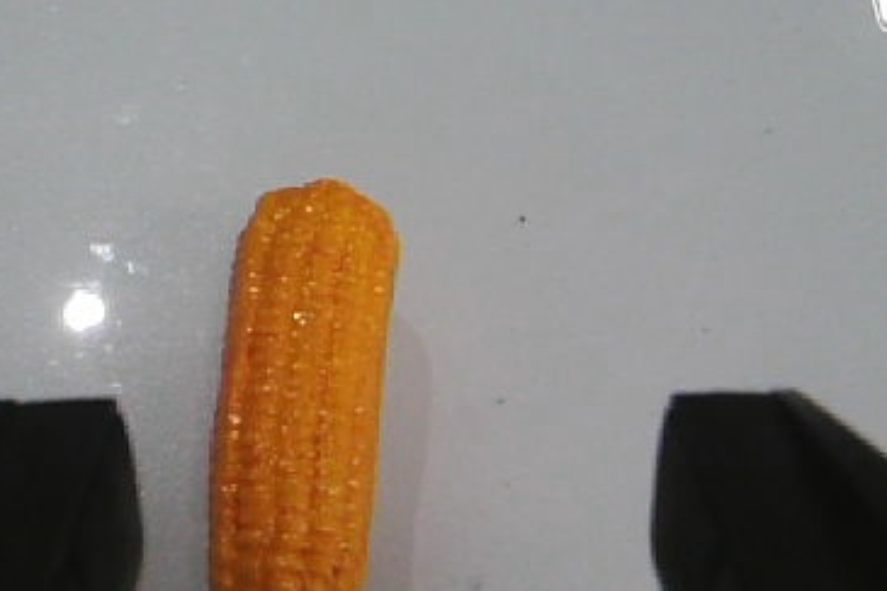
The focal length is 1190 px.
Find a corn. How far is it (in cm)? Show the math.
Pixel: (295, 436)
Edges: (216, 436), (378, 452)
Size in pixels = sqrt((378 - 216)^2 + (452 - 436)^2) = 163 px
Actual size ≈ 4.0 cm
Distance from the camera = focal length * actual size / size in pixels = 1190 * 4.0 / 163 = 29.2 cm
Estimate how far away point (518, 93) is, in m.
0.411
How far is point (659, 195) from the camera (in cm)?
38.6
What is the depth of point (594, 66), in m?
0.419
